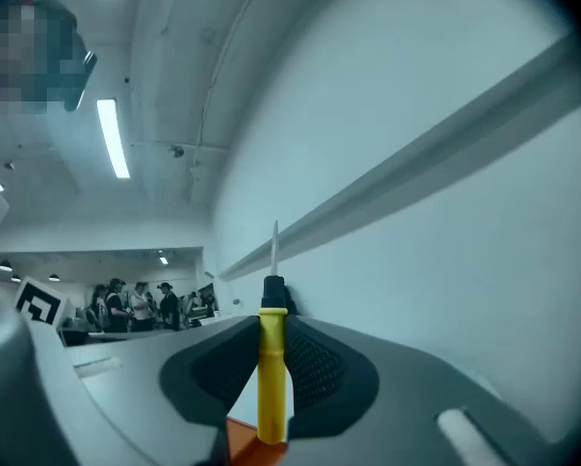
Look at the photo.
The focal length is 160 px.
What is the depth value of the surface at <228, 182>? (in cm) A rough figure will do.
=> 227 cm.
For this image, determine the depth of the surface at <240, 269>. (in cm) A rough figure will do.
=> 220 cm.
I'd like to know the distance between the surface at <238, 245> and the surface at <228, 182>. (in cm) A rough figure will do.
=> 104 cm.
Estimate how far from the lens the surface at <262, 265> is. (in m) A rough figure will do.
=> 1.70 m.
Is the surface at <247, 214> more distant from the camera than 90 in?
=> No.
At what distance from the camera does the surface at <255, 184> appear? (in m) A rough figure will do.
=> 1.53 m.
